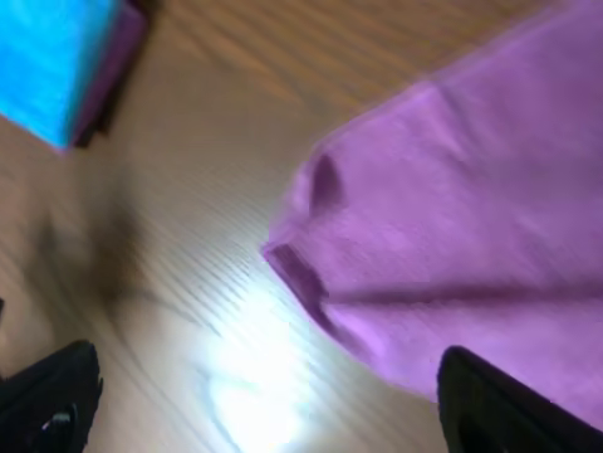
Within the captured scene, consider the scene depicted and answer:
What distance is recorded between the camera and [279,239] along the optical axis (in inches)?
11.50

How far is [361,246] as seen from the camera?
0.273 meters

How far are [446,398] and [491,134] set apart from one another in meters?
0.196

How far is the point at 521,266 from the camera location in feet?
0.806

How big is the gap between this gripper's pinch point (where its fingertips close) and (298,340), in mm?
202

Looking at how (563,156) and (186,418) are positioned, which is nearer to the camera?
(563,156)

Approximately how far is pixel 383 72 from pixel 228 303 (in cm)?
19.6

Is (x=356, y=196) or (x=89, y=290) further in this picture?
(x=89, y=290)

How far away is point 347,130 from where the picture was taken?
0.273 metres

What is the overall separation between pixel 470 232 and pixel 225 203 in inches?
6.60

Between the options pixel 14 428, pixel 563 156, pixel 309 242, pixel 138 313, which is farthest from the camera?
pixel 138 313

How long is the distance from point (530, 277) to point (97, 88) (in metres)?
0.332

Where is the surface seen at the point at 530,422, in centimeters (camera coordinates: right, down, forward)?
(3.5, 3.0, 6.6)

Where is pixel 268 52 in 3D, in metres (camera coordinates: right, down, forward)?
(-0.024, -0.124, 0.288)

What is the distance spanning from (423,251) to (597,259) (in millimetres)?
88

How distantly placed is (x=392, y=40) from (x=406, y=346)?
0.194 metres

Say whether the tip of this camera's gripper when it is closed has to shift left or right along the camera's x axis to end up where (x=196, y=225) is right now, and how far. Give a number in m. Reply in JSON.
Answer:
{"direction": "left", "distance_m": 0.074}

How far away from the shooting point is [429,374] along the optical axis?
0.861ft

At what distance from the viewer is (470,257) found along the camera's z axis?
0.254 m

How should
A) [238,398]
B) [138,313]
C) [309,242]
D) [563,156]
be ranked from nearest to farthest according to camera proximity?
1. [563,156]
2. [309,242]
3. [238,398]
4. [138,313]

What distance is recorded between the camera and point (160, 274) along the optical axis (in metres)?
0.327

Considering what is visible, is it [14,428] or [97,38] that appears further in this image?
[97,38]

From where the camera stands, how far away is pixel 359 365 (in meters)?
0.278

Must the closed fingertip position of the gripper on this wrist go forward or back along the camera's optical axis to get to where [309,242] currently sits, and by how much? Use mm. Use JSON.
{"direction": "forward", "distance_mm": 190}

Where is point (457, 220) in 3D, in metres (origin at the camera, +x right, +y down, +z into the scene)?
(0.094, -0.003, 0.255)

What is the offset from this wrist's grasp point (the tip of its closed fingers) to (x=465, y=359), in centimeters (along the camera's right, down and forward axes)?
(4.2, -0.7, -0.8)

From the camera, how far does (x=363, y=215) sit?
272mm
